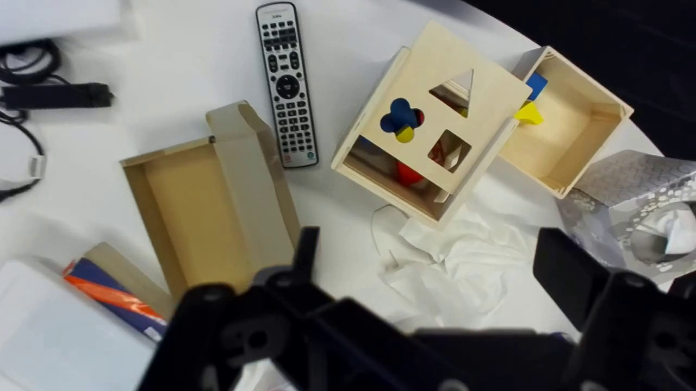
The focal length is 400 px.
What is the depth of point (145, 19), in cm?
50.4
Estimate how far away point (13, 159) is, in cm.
54.1
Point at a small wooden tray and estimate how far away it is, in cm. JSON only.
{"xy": [565, 119], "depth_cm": 53.7}
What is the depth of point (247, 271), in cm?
57.4
